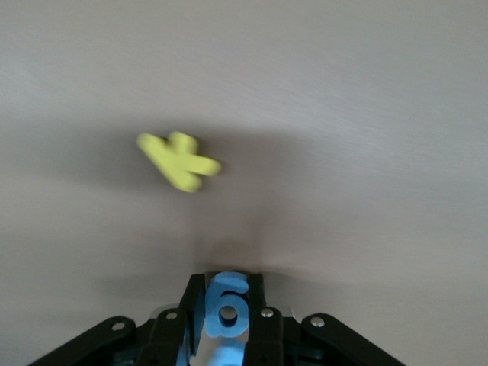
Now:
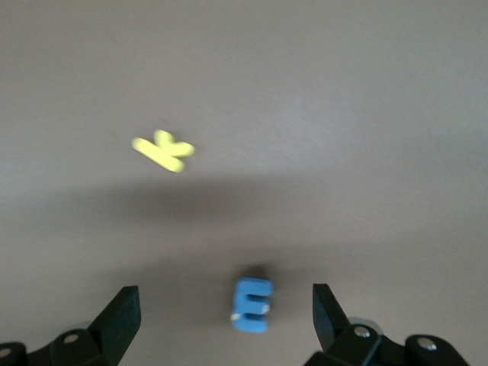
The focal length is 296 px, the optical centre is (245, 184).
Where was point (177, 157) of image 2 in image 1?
[193, 173]
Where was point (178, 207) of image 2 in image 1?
[177, 233]
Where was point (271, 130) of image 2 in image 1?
[325, 173]
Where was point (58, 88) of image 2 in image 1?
[63, 34]
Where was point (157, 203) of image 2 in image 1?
[152, 220]
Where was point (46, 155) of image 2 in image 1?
[27, 119]
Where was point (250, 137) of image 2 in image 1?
[295, 174]
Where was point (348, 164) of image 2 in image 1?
[407, 245]
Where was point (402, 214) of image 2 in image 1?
[453, 326]
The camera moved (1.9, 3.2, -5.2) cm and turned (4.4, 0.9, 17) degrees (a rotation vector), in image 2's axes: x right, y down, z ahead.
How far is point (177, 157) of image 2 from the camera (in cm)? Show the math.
Same point in image 1: (193, 173)
Lens distortion: small
Without the rotation = (193, 173) rotated by (-4.4, -0.9, -17) degrees = (191, 212)
Parallax in y = 212 - 157 = 55 px
Pixels from centre = 212 - 184 = 28 px
Depth = (focal length × move down - pixels from centre × move ahead) / parallax = (296 × 3.2 - 28 × (-5.2)) / 55 = (947.2 - (-145.6)) / 55 = 1092.8 / 55 = 19.9 cm
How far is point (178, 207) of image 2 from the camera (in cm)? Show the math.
Same point in image 1: (177, 233)
Lens distortion: small
Without the rotation = (177, 233) rotated by (-4.4, -0.9, -17) degrees = (192, 276)
Parallax in y = 276 - 207 = 69 px
Pixels from centre = 276 - 184 = 92 px
Depth = (focal length × move down - pixels from centre × move ahead) / parallax = (296 × 3.2 - 92 × (-5.2)) / 69 = (947.2 - (-478.4)) / 69 = 1425.6 / 69 = 20.7 cm
